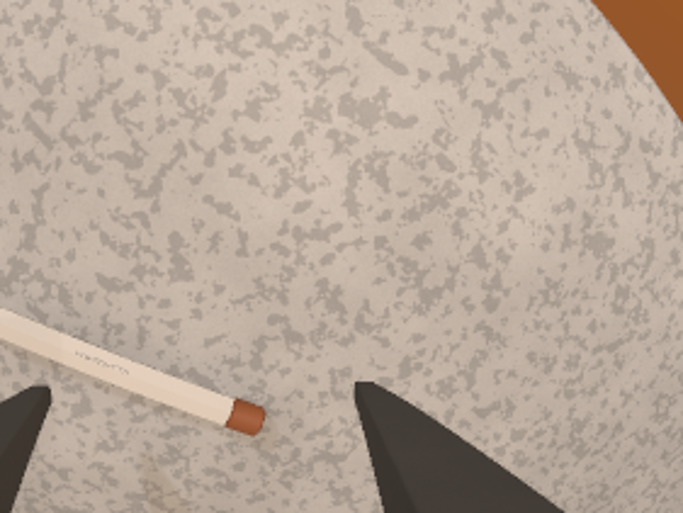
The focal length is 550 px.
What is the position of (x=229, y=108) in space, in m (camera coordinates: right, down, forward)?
(-0.030, -0.041, 0.146)

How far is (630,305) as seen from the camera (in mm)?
192

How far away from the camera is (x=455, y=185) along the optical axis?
0.541 ft

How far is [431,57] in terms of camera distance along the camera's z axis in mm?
151

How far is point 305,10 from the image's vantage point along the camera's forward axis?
5.54 inches

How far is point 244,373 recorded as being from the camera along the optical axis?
17.4cm

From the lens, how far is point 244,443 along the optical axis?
7.25 inches

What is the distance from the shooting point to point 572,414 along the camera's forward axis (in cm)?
20.5

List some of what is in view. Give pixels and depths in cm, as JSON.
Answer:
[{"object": "pencil", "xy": [110, 365], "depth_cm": 15.6}]

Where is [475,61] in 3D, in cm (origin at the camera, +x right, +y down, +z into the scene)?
(4.1, -5.7, 15.3)

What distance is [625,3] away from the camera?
63.3cm
